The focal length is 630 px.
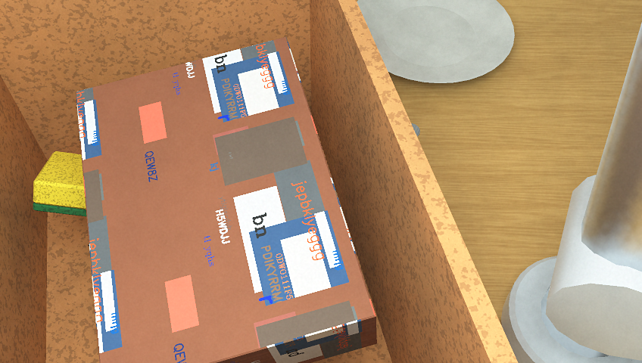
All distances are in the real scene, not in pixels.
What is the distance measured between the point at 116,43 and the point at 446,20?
0.407 m

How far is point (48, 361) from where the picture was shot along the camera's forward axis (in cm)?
51.8

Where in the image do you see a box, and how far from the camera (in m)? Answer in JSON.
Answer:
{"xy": [216, 218], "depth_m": 0.377}

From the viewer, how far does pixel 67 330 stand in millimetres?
534

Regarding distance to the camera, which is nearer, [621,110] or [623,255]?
[621,110]

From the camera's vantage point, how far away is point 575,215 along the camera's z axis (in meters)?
0.446

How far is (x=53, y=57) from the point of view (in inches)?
21.49

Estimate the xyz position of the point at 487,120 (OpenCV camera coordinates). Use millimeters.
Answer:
(180, -66, 682)

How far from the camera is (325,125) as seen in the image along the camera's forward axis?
0.612 metres

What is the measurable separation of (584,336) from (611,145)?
158 mm

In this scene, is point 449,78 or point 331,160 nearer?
point 331,160

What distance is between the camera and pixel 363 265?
561 millimetres

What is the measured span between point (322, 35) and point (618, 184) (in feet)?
0.910

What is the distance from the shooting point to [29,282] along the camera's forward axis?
0.516 metres

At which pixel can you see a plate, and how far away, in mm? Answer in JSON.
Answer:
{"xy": [439, 37], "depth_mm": 756}

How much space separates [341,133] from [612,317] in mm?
253

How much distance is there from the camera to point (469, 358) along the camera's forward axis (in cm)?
32.4

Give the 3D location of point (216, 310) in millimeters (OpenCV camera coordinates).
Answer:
(-57, 71, 349)

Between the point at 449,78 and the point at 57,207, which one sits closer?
the point at 57,207
